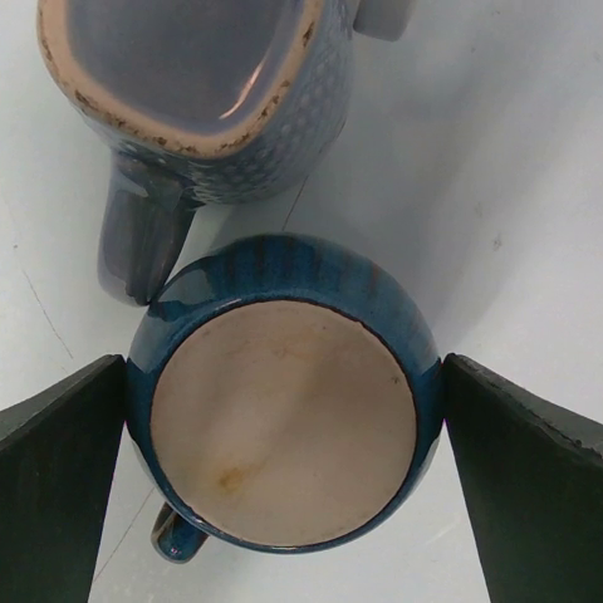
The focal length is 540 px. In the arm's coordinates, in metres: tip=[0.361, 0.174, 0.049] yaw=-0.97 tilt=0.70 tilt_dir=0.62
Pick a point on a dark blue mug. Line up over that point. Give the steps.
Dark blue mug: pixel (284, 421)
Spot straight below the gripper: (285, 365)
Gap right in the picture ≈ 0.000 m
Gap up in the picture ≈ -0.005 m
Picture right, in the arm's axes = (cos(yaw), sin(yaw)) = (cos(-0.97), sin(-0.97)) = (0.565, -0.825)
Picture up, in the arm's axes = (-sin(yaw), cos(yaw)) = (0.825, 0.565)
Move = gap right × picture right + gap up × picture up = 0.000 × (0.565, -0.825) + (-0.005) × (0.825, 0.565) = (-0.004, -0.003) m
New position = tip + move = (0.361, 0.174) + (-0.004, -0.003) = (0.357, 0.171) m
Distance to move = √((-0.004)² + (-0.003)²) = 0.005 m
Lined up before moving (within 0.02 m)? 0.005 < 0.02, so yes
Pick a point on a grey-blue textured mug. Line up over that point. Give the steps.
Grey-blue textured mug: pixel (190, 76)
Spot straight below the gripper: (285, 365)
Gap right in the picture ≈ -0.014 m
Gap up in the picture ≈ 0.064 m
Picture right, in the arm's axes = (cos(yaw), sin(yaw)) = (cos(-0.97), sin(-0.97)) = (0.565, -0.825)
Picture up, in the arm's axes = (-sin(yaw), cos(yaw)) = (0.825, 0.565)
Move = gap right × picture right + gap up × picture up = -0.014 × (0.565, -0.825) + 0.064 × (0.825, 0.565) = (0.045, 0.048) m
New position = tip + move = (0.361, 0.174) + (0.045, 0.048) = (0.406, 0.222) m
Distance to move = √(0.045² + 0.048²) = 0.066 m
Lined up before moving (within 0.02 m)? 0.066 ≥ 0.02, so no
